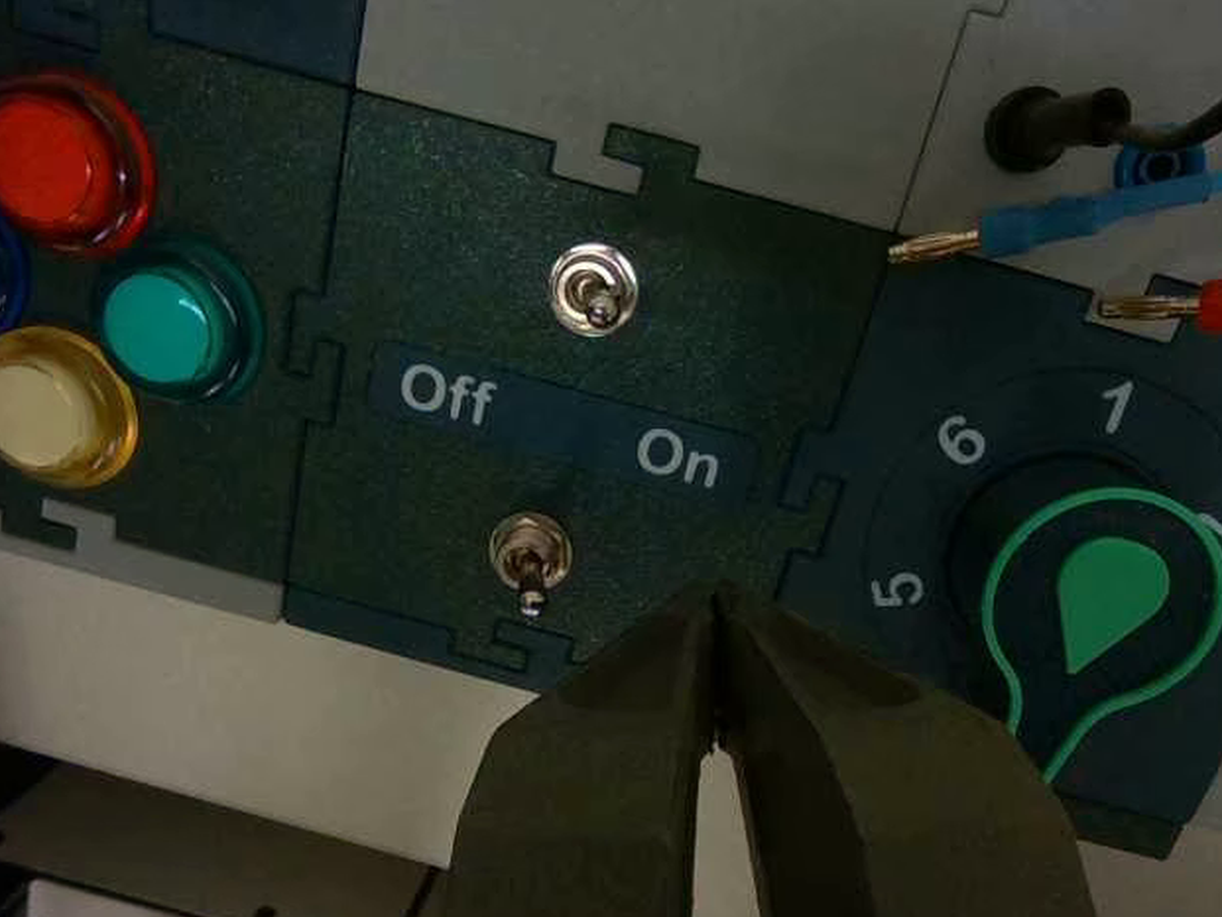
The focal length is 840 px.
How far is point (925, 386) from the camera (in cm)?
15.4
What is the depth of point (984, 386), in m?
0.153
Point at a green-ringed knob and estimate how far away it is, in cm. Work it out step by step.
Position in the image: (1106, 597)
Edge pixels: (1002, 674), (1205, 525)
Apparent size = sqrt((1205 - 1002)^2 + (674 - 525)^2) = 252 px
Physical size ≈ 4.1 cm
Distance = focal length * physical size / apparent size = 840 * 4.1 / 252 = 13.7 cm
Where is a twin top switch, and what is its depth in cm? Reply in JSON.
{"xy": [591, 294], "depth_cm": 15.3}
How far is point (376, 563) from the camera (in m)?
0.171
